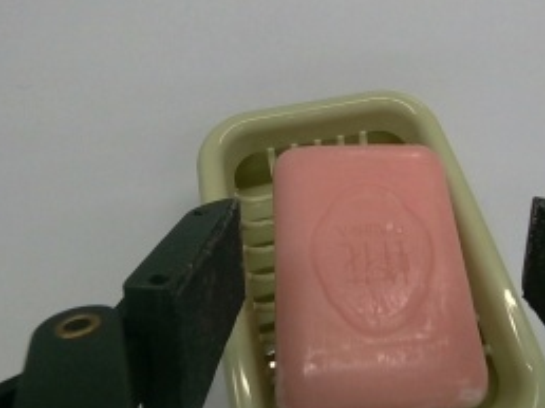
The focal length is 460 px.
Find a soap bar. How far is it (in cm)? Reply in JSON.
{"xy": [381, 358], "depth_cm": 10.4}
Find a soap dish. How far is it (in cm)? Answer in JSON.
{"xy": [374, 117], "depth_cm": 16.7}
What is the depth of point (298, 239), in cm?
11.8
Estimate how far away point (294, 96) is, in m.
0.20
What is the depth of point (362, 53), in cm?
21.7
